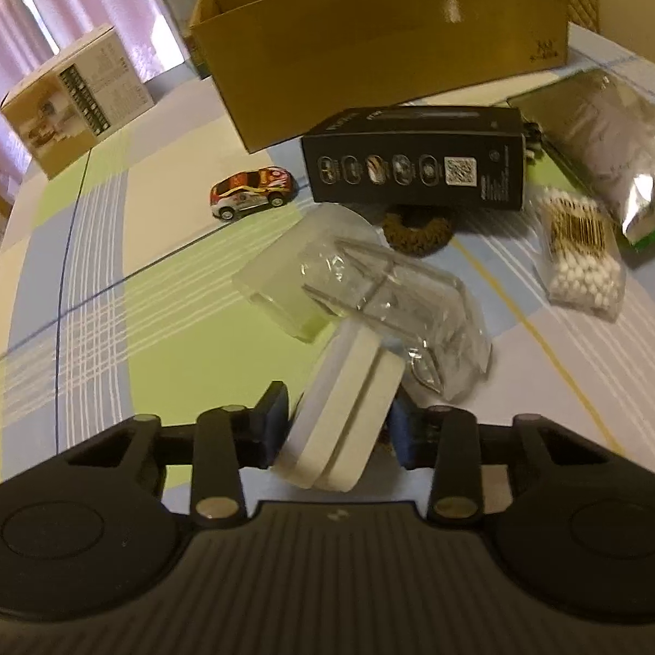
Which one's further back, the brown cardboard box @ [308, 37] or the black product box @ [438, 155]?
brown cardboard box
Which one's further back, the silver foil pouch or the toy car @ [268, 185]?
toy car
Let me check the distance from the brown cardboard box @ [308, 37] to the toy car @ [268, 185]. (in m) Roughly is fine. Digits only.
0.12
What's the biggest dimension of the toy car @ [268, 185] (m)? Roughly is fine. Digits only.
0.06
